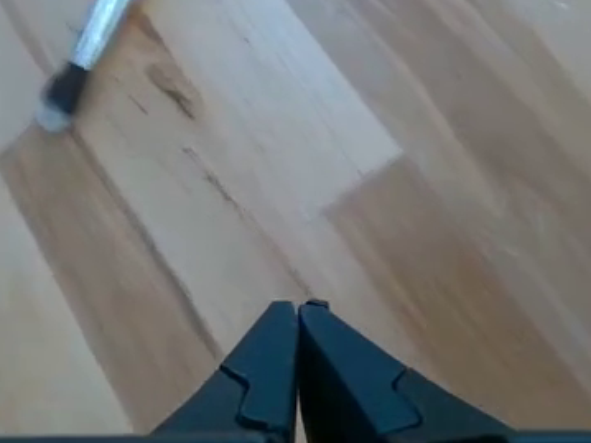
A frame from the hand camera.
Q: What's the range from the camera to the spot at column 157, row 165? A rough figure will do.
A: 195 millimeters.
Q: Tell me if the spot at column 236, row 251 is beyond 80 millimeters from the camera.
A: Yes.
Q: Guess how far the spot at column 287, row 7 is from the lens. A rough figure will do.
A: 191 millimeters.
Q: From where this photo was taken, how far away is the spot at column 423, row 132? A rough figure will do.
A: 174 millimeters.
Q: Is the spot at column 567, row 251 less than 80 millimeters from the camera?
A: No.
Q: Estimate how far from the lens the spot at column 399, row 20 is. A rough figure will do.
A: 181 millimeters.
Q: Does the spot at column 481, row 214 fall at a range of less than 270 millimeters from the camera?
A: Yes.
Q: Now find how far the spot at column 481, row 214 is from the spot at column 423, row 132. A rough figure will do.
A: 31 millimeters.
